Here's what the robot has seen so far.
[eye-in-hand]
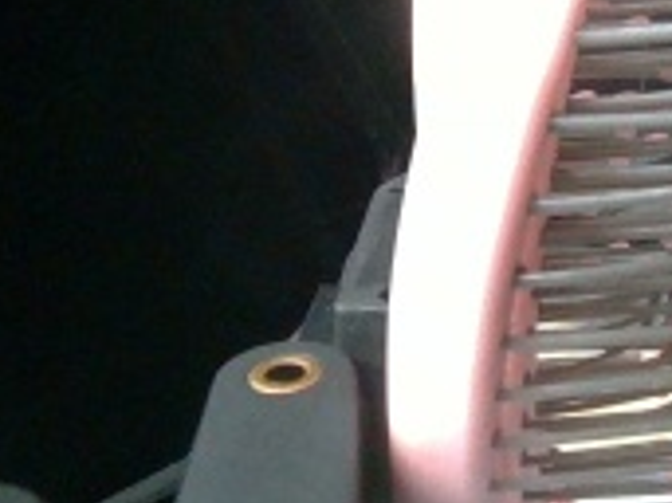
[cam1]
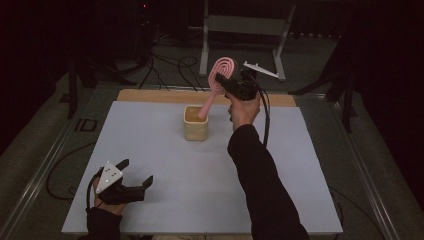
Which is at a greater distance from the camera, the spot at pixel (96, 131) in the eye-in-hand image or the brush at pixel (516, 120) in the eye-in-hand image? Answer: spot at pixel (96, 131) in the eye-in-hand image
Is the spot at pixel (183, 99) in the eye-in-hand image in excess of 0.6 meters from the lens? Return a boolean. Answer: True
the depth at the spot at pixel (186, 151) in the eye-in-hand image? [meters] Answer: 1.30
